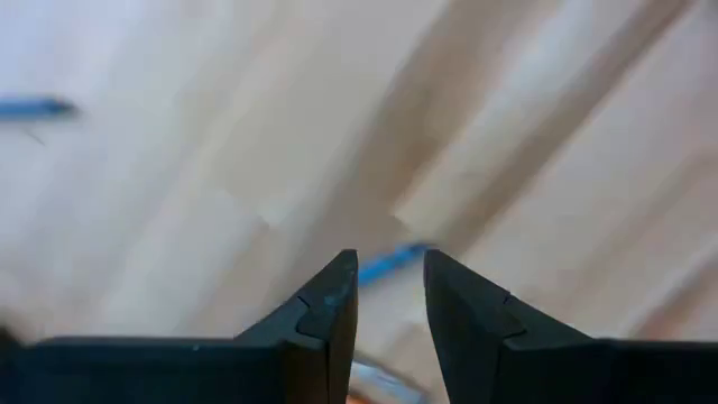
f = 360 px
Where along the depth axis is pixel (695, 208), counting from the camera? Report lengths in centimeters. Roughly is fine.

17 cm.

Does pixel (645, 310) lie farther from the camera than pixel (300, 308)?

Yes.

So how far away from us is pixel (201, 262) in this picture? Report lengths in centimeters. Roughly is fine.

21 cm.

For my depth test, please say which of pixel (51, 264) and pixel (514, 164) is the farther object.

Pixel (51, 264).

